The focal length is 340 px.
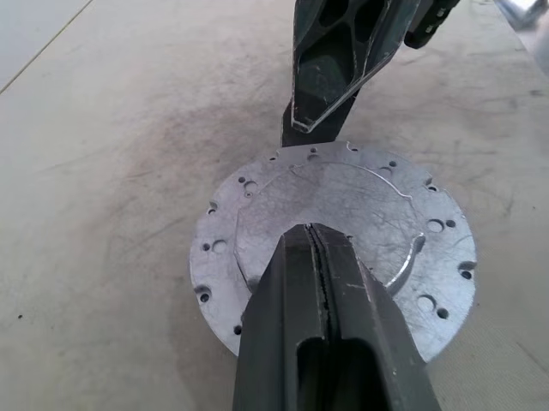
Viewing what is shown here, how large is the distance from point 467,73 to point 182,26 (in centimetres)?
23.8

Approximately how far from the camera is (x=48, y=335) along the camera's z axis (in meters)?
0.138

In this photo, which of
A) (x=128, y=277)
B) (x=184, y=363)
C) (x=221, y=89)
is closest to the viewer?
(x=184, y=363)

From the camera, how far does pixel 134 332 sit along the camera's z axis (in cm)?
13.4

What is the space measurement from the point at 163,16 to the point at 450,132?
0.281 meters

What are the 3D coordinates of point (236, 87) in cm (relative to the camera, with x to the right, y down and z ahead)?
(-2.6, -8.3, 23.1)

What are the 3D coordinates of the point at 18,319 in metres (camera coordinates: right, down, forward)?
(-0.110, 0.048, 0.143)

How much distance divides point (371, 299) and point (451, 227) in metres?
0.064

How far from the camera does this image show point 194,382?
122mm

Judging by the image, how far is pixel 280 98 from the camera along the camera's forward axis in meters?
0.217

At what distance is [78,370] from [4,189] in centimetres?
13.0

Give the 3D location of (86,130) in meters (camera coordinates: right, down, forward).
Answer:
(-0.124, -0.052, 0.220)

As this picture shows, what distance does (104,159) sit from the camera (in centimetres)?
20.0

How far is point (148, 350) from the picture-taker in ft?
0.425

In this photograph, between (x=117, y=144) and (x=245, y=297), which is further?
(x=117, y=144)

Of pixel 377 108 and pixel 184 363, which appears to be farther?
pixel 377 108

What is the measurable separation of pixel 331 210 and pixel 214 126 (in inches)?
4.68

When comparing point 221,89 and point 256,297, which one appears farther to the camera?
point 221,89

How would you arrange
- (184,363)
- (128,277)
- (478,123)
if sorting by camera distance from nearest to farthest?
(184,363)
(128,277)
(478,123)

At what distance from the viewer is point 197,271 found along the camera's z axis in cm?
11.4

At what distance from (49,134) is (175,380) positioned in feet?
0.623

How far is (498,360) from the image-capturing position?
0.383 ft

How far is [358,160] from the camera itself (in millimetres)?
129
